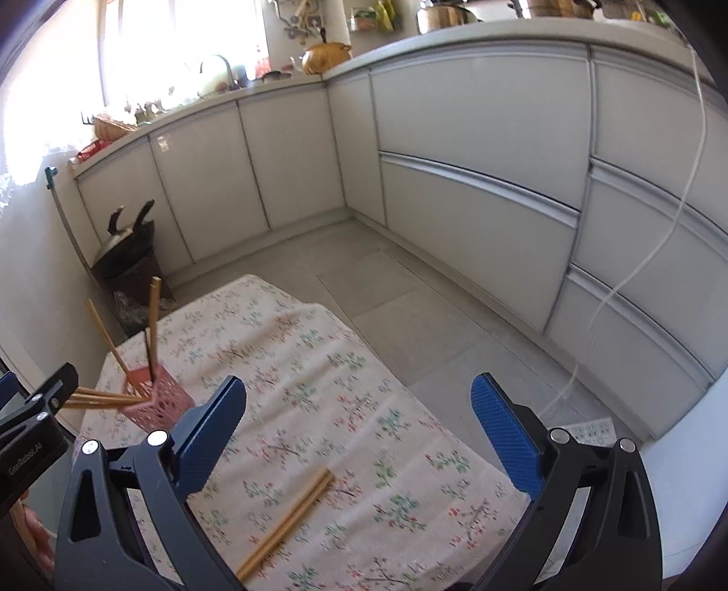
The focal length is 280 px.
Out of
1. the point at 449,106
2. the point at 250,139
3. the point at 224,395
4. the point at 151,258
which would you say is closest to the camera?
the point at 224,395

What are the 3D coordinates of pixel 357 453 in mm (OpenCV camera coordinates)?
(-2, 173, 285)

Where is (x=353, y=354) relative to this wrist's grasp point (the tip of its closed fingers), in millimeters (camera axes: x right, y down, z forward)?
(-9, 40, 268)

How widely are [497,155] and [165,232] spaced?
124.3 cm

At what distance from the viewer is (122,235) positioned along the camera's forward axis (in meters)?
0.69

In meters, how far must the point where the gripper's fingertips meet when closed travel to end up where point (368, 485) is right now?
0.20

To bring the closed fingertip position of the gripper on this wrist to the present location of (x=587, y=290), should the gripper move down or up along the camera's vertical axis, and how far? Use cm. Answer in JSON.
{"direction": "up", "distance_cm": 5.7}

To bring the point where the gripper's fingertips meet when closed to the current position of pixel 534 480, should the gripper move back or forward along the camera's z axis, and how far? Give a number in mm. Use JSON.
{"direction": "back", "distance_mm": 75}

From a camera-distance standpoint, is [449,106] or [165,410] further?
[449,106]

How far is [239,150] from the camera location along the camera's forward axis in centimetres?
97.2

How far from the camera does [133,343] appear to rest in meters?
0.47

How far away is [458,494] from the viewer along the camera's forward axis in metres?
0.23

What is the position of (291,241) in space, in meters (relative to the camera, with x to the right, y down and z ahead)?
(-0.327, -0.287, 1.316)

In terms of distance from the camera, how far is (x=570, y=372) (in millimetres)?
549

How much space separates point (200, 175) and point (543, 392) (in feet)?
4.55

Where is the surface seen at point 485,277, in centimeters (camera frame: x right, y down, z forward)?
(34.2, -6.4, 70.7)

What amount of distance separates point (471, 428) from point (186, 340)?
0.61 meters

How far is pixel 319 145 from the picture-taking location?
112.5cm

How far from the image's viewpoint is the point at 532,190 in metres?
0.46

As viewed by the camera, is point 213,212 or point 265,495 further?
point 213,212

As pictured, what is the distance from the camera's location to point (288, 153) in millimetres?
1083

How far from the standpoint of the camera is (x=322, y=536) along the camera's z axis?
20.9 cm

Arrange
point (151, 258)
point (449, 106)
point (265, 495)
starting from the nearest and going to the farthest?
point (265, 495) → point (449, 106) → point (151, 258)

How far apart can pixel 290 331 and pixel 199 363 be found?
168mm

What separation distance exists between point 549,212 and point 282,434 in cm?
59.4

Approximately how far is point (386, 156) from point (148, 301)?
103.6 cm

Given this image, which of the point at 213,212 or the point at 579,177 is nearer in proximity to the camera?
the point at 579,177
